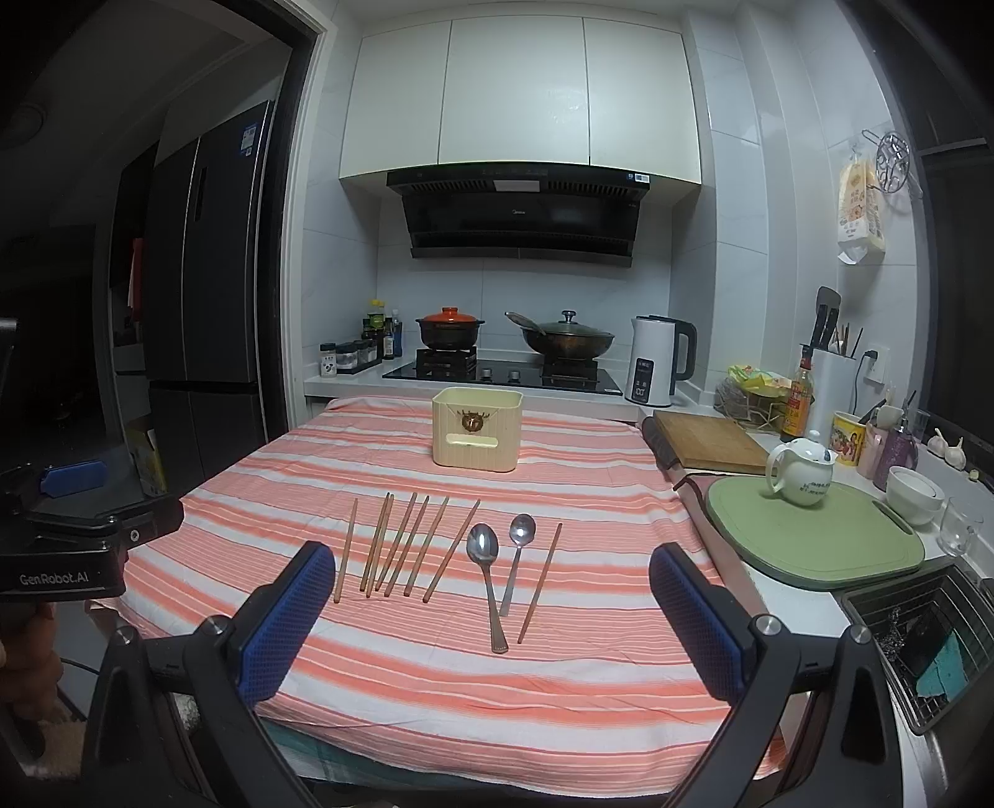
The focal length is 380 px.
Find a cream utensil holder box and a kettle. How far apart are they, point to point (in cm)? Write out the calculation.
Cream utensil holder box: at (474, 424), depth ~ 68.6 cm
Kettle: at (653, 374), depth ~ 95.0 cm
Gap across the image ~ 48.6 cm
Depth gap = 95.0 - 68.6 = 26.4 cm
Straight-line distance = sqrt(gap across the image**2 + depth gap**2) = sqrt(48.6**2 + 26.4**2) = 55.3 cm
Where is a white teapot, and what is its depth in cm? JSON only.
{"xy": [802, 464], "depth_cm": 41.2}
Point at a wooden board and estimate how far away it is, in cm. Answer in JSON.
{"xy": [715, 444], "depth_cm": 65.4}
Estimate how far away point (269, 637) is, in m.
0.070
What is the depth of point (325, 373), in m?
1.175
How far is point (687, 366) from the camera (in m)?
0.928
